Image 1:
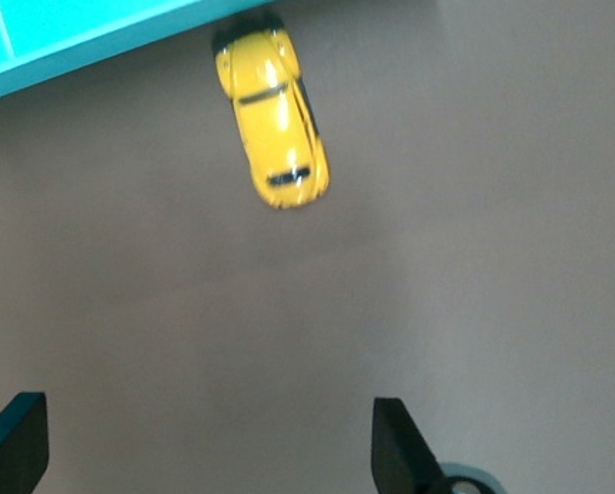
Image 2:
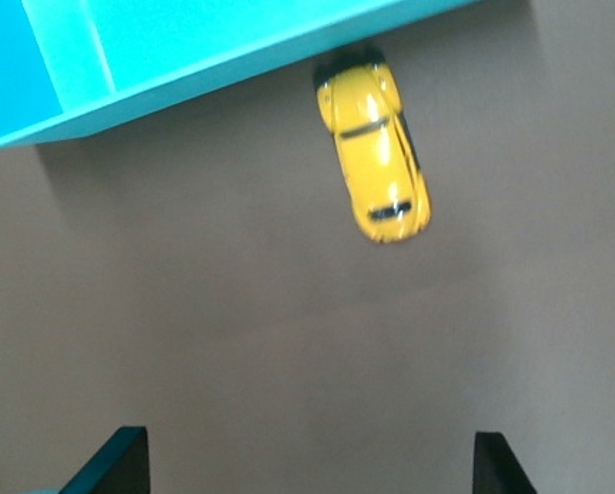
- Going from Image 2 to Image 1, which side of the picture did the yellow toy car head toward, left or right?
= left
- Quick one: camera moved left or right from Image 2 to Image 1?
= right
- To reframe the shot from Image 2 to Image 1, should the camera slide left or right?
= right
